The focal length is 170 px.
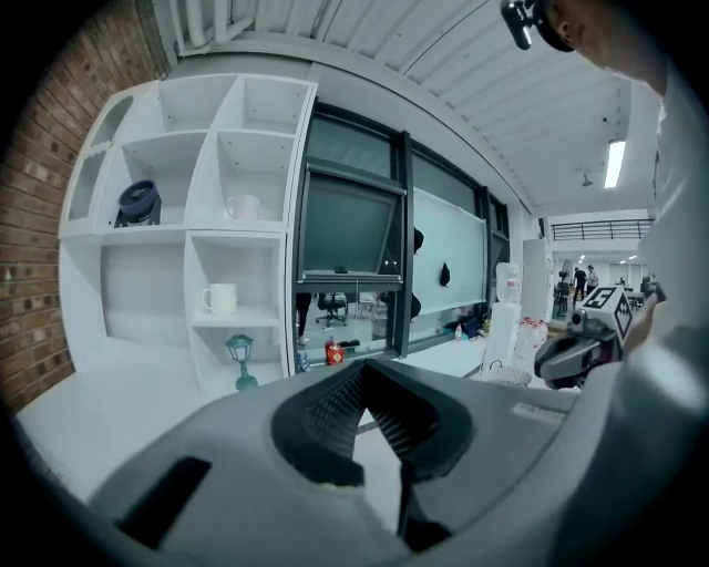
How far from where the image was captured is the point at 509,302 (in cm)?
151.9

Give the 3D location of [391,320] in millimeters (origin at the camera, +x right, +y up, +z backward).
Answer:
(308, -371, -1519)

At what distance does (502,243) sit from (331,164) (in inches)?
120.16

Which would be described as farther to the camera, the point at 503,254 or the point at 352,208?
the point at 503,254

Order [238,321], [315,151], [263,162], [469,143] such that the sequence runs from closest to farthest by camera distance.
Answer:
1. [238,321]
2. [263,162]
3. [315,151]
4. [469,143]

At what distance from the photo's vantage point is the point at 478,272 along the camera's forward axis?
2.077 m

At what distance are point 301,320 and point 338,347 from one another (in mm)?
344

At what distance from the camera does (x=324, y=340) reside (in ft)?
4.265

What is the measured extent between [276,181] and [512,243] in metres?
3.676

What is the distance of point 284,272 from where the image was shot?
0.439 metres

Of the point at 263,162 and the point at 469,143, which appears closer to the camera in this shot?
the point at 263,162

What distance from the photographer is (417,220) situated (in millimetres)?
1535

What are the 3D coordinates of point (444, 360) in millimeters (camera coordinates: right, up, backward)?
(812, -752, -1390)

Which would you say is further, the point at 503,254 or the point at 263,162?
the point at 503,254

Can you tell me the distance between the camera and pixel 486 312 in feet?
6.843

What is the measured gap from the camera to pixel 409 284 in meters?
1.368

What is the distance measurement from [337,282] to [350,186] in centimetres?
76.0

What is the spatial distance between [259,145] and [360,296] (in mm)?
1178

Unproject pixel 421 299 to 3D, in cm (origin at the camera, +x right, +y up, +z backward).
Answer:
(62.5, -18.6, -159.8)

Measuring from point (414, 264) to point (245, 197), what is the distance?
4.670 feet

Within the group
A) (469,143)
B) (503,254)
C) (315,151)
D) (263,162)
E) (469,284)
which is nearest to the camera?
(263,162)

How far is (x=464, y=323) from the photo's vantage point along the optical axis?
1.882m

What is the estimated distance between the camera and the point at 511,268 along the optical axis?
1.491m
